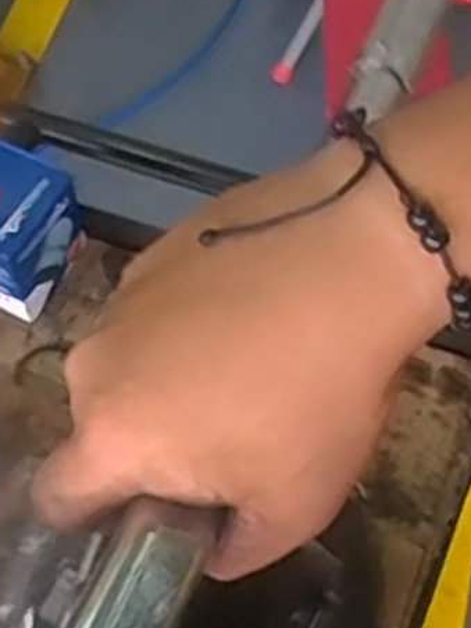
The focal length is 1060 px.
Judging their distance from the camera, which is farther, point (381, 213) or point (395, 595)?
point (395, 595)

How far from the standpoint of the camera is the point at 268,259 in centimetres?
27.6

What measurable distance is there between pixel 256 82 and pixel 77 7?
0.422m

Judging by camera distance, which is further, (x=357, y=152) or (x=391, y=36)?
(x=391, y=36)

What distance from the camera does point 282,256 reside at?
0.903 ft

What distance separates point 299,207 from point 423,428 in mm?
456

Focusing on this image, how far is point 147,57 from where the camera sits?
2.272 meters

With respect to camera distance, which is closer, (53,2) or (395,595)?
(395,595)

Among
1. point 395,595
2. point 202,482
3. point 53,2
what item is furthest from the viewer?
point 53,2

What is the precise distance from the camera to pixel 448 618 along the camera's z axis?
1469mm

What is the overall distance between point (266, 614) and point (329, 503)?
14.41 inches

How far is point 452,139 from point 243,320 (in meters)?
0.071

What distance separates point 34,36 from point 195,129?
0.374m

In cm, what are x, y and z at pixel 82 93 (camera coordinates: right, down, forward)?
(-31.9, -45.9, 222.5)

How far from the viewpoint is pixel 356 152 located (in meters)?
0.281

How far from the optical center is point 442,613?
1469mm

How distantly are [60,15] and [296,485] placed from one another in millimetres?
2103

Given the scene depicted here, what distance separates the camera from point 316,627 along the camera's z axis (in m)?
0.590

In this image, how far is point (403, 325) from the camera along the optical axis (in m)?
0.274

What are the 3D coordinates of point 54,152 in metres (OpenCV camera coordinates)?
(-0.148, -0.132, 0.867)

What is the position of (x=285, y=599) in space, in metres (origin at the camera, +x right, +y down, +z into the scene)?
(0.030, 0.170, 0.624)

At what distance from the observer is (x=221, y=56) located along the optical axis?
2.188 metres

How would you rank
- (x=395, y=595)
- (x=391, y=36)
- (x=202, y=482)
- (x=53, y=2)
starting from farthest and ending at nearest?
(x=53, y=2) → (x=395, y=595) → (x=391, y=36) → (x=202, y=482)
